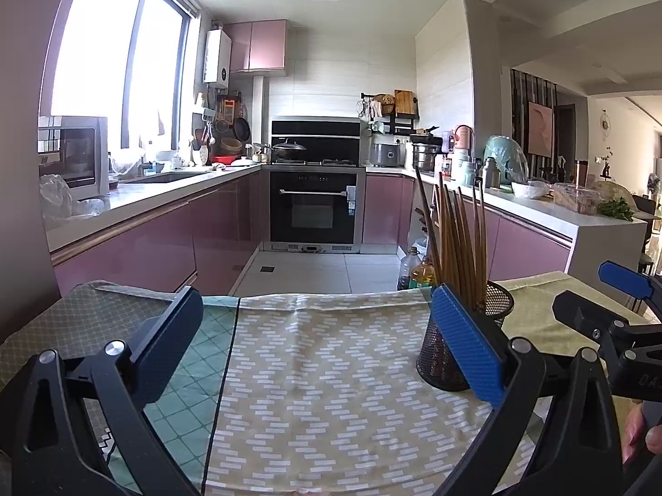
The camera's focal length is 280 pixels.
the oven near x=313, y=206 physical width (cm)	87
